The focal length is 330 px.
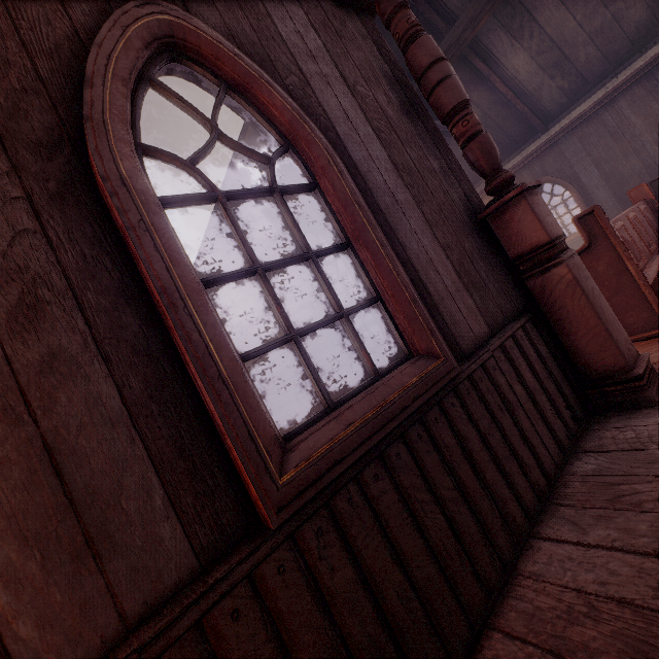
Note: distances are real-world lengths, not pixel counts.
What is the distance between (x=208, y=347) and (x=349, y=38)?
2.81 meters

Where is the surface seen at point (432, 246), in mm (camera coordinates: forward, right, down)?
(2154, 677, -542)

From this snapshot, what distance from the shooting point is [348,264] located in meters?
1.84

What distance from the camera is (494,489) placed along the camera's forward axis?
1618mm

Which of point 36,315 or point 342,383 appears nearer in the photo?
point 36,315

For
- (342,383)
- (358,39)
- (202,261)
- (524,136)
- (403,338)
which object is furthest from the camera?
(524,136)

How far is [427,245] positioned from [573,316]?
117 cm

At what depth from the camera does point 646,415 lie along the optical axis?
2.05m

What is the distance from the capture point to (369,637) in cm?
109

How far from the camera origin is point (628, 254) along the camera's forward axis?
9.62 ft

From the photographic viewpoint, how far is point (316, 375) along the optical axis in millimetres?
1376

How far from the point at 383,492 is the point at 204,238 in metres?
5.25

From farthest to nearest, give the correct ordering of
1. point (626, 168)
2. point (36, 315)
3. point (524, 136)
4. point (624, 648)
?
point (524, 136) → point (626, 168) → point (624, 648) → point (36, 315)

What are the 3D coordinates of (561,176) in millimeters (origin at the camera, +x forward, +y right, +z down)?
(10086, 7107, -4681)

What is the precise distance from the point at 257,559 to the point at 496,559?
1123mm

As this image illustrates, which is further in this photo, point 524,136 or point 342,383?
point 524,136

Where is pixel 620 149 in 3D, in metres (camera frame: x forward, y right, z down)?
(8.98, 7.93, -4.90)

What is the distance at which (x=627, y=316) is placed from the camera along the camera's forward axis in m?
3.10

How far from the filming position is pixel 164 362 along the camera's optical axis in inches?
43.2

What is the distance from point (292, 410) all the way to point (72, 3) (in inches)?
231

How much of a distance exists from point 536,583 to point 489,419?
702mm

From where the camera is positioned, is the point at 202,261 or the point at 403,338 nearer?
the point at 403,338

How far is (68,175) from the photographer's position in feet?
3.77
